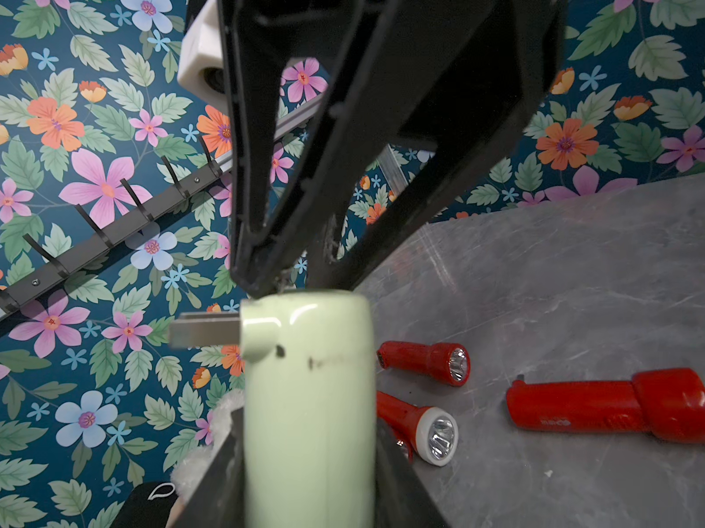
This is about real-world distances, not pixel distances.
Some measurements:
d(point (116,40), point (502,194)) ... 82.0 centimeters
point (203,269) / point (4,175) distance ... 32.5 centimeters
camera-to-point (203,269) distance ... 56.6 centimeters
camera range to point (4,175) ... 39.2 centimeters
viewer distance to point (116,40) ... 47.9 centimeters
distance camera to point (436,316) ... 50.1 centimeters
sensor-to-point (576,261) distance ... 45.0 centimeters
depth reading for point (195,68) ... 12.6 centimeters
